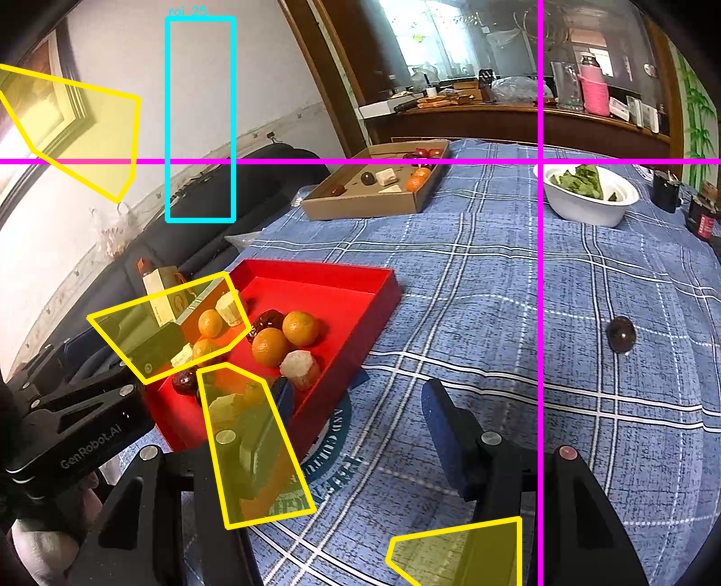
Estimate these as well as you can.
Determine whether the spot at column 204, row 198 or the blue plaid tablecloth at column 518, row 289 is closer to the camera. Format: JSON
{"result": "blue plaid tablecloth at column 518, row 289"}
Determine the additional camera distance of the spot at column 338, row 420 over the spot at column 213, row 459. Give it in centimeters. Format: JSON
{"result_cm": 12.9}
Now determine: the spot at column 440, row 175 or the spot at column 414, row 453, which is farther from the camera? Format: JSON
{"result": "spot at column 440, row 175"}
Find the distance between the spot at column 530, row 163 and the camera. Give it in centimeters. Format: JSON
{"result_cm": 39.2}
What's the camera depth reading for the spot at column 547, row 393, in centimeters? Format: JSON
{"result_cm": 14.8}
